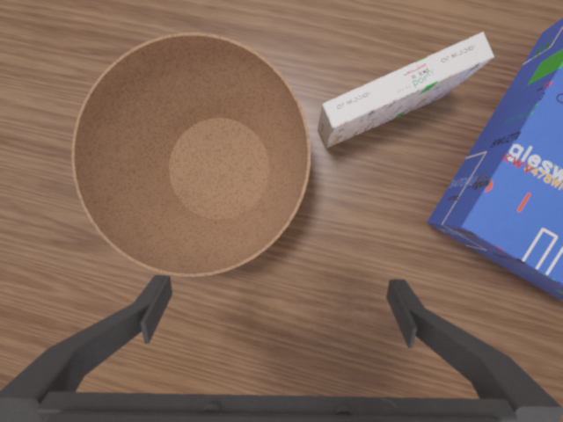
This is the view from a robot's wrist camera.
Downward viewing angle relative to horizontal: 86 degrees
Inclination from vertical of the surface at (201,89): 28 degrees
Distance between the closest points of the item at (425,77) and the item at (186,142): 1.5 centimeters
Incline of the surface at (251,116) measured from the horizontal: 56 degrees
